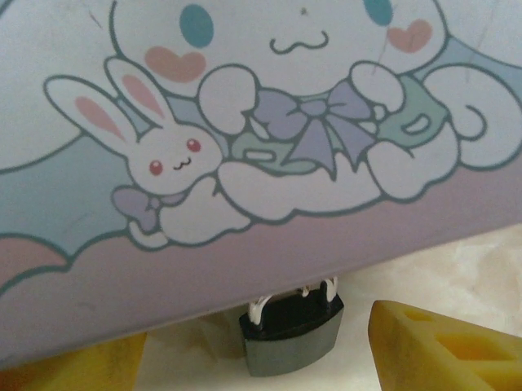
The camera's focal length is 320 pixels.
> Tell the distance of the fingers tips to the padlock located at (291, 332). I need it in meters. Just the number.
0.01
